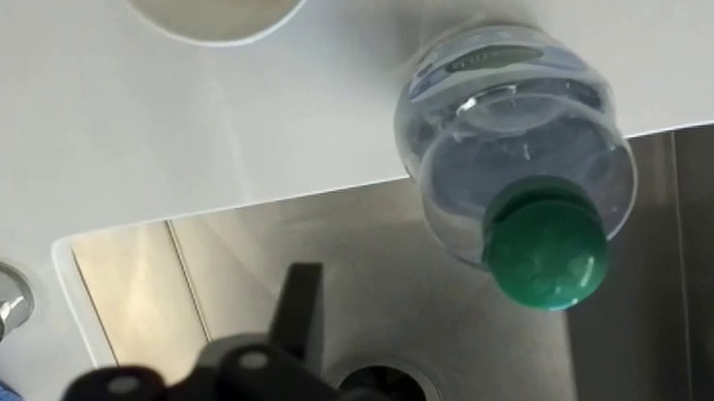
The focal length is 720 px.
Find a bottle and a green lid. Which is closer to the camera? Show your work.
Bottle: pixel (516, 154), depth ≈ 20.7 cm
Green lid: pixel (543, 223), depth ≈ 17.5 cm
Compare the depths: 17.5 < 20.7
Answer: green lid
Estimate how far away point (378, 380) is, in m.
0.687
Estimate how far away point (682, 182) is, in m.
0.564
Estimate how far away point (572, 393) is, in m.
0.662
